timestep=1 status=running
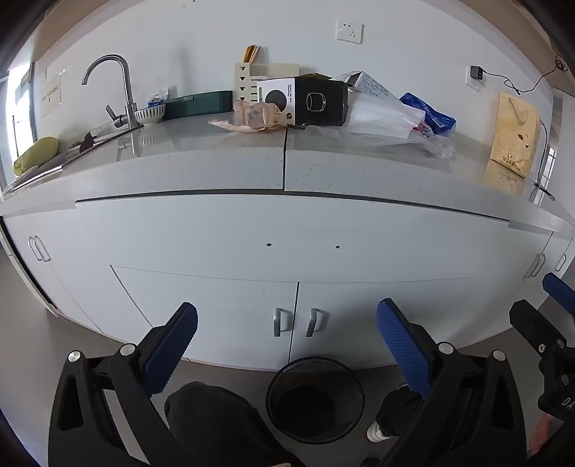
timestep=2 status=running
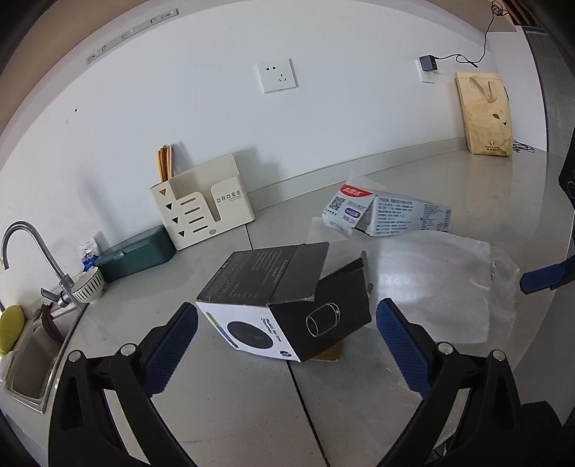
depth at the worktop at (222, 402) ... 0.16 meters.
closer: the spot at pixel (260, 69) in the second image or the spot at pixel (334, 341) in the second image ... The spot at pixel (334, 341) in the second image.
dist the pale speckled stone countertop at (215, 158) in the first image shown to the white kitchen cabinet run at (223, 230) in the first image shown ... 0.10 meters.
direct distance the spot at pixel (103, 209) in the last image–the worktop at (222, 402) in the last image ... 0.60 meters.
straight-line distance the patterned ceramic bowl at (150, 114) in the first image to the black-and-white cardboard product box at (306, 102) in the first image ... 0.54 meters.
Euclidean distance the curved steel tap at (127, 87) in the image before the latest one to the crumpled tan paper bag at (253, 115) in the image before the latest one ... 0.64 meters.
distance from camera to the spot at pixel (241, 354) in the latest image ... 0.21 meters.
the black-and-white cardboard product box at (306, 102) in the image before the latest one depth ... 0.29 meters.
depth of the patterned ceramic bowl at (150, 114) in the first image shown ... 0.52 meters.
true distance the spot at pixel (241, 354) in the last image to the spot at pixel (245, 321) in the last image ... 0.07 meters.
